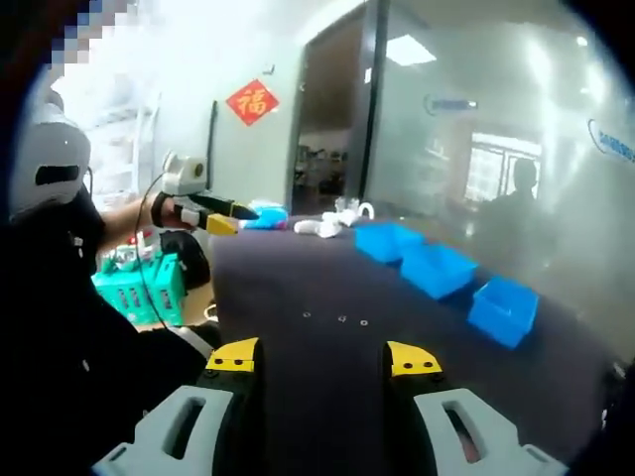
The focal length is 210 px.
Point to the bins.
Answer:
[389,241]

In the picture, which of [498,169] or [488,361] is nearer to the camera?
[488,361]

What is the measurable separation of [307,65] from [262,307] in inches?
77.70

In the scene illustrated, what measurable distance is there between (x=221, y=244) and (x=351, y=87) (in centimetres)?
115.9

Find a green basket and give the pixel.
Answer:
(140, 288)

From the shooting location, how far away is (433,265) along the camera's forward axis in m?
0.473

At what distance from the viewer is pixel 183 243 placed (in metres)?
1.349

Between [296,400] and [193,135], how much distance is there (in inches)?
71.52

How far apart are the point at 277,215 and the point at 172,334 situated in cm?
42.8

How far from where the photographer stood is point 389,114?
2.558 feet

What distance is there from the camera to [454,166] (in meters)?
0.590

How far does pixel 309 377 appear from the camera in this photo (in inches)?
7.34

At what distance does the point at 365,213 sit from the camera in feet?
3.163

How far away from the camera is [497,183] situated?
1.538 feet

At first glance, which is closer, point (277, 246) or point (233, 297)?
point (233, 297)

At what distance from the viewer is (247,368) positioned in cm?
7.4

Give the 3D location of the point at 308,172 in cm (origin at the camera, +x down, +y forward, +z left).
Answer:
(-58.6, 162.0, 16.2)

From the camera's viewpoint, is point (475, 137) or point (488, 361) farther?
point (475, 137)

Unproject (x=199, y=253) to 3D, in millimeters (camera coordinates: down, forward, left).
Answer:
(68, 1450, 1019)
